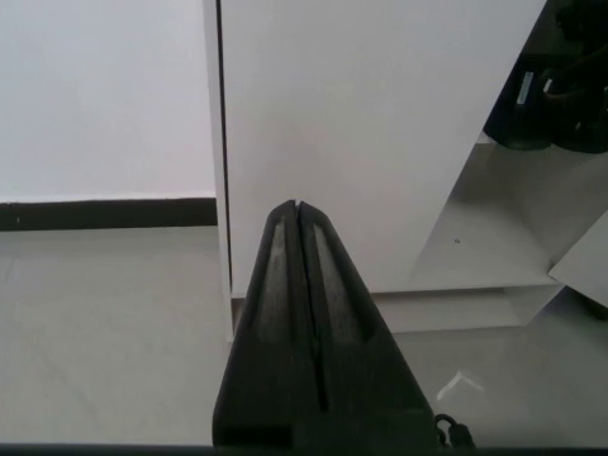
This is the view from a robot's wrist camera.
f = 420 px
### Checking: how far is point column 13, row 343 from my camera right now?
roughly 20.3 inches

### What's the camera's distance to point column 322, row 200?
roughly 14.7 inches

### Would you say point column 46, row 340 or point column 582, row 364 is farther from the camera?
point column 582, row 364

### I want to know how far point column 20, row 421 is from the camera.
roughly 18.2 inches

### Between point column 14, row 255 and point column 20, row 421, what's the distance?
roughly 10.2 inches

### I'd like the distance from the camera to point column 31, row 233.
roughly 24.4 inches

